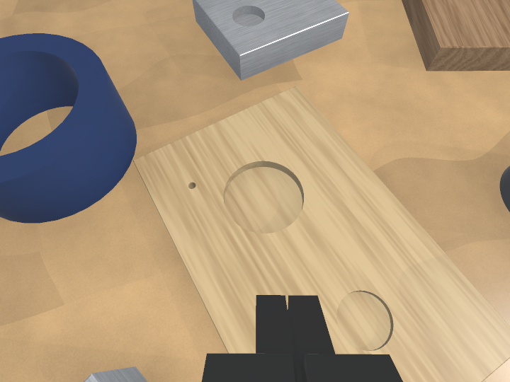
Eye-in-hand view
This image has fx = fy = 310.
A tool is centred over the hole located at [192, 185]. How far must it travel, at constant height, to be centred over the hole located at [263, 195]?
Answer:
About 4.4 cm
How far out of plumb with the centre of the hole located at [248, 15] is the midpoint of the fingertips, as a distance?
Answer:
About 21.8 cm
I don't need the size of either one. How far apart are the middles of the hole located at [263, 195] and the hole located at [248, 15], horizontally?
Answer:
About 14.7 cm
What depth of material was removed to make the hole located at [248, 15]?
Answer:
About 0.7 cm
